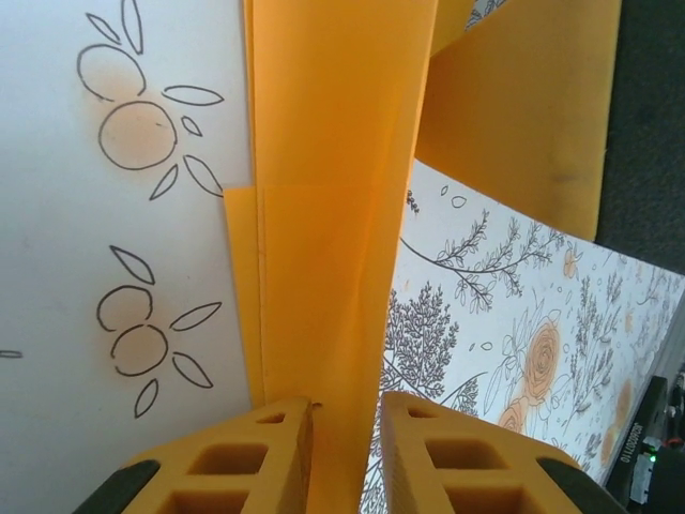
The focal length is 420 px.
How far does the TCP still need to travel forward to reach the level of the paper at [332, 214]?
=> 1.1 cm
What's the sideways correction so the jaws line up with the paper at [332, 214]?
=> left 0.3 cm
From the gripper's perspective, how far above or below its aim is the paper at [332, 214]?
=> up 4.3 cm
